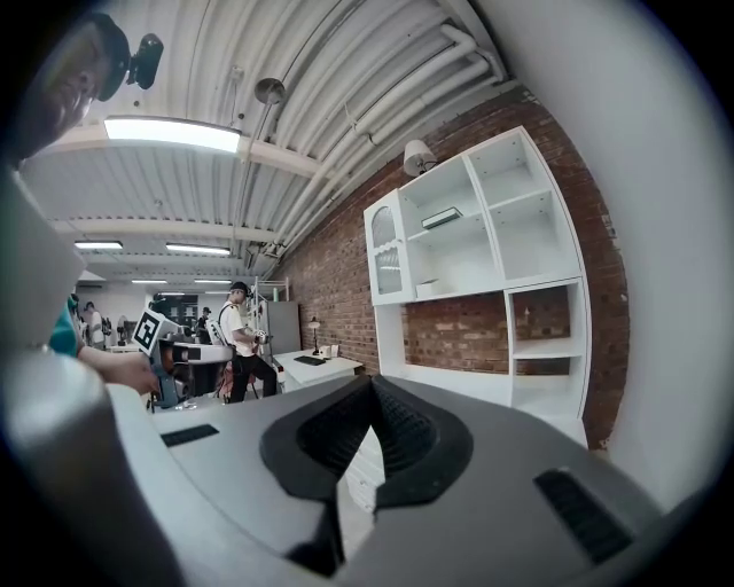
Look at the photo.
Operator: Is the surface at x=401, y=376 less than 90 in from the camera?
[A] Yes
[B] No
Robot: A
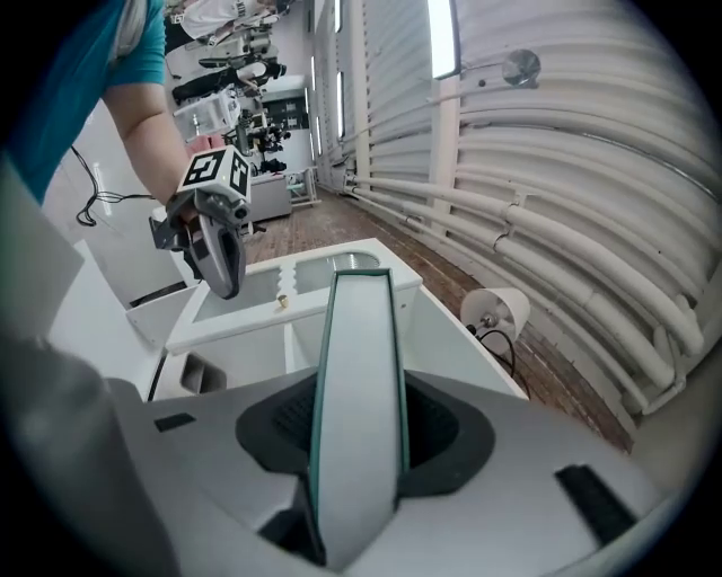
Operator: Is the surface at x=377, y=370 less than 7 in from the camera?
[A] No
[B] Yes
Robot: B
